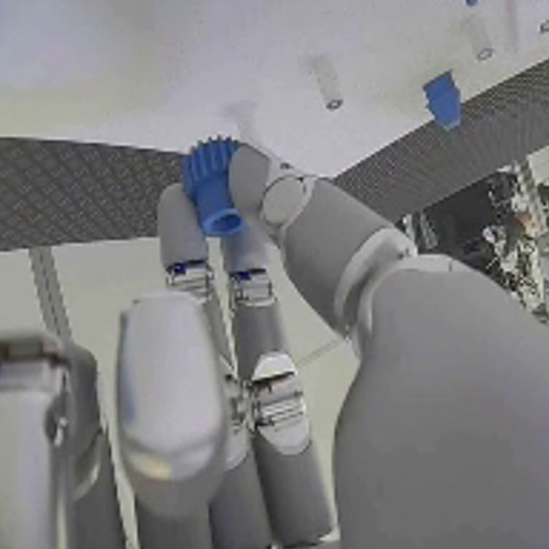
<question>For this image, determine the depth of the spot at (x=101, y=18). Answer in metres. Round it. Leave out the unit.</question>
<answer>0.10</answer>
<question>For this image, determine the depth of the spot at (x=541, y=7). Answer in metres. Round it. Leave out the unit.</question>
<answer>0.14</answer>
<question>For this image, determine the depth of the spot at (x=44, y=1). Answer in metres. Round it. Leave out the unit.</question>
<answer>0.09</answer>
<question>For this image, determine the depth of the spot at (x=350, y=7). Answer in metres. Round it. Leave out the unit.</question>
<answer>0.14</answer>
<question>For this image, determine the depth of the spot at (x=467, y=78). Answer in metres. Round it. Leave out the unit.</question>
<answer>0.22</answer>
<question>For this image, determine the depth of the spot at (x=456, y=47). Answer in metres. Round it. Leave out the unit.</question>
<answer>0.18</answer>
